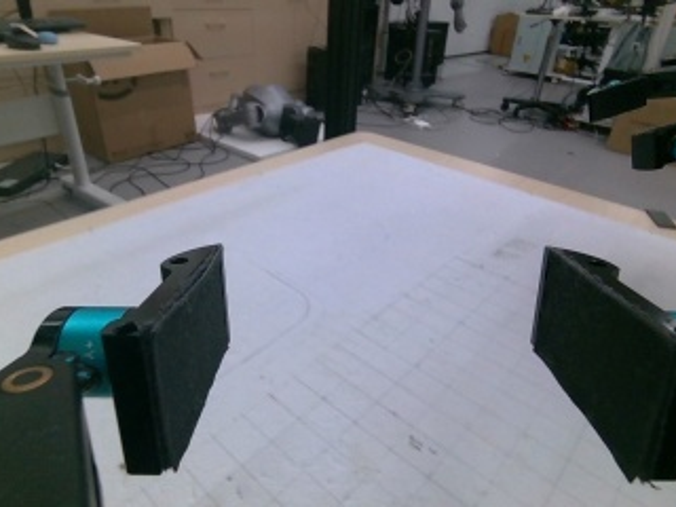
camera depth of the spot at pixel (374,81)	3.560 metres.
the spot at pixel (320,294) depth value	0.348 metres.
how much farther the spot at pixel (636,81) is than the spot at pixel (170,417)	0.256 metres.
real distance the spot at pixel (632,119) to the spot at pixel (636,81)	2.775 metres.
distance camera to the spot at pixel (349,117)	1.501 metres.
the spot at pixel (632,119) depth	2.594 metres.
the spot at pixel (170,417) distance from the spot at pixel (349,117)	1.509 metres.
the spot at pixel (634,436) depth (from camera)	0.071 metres.
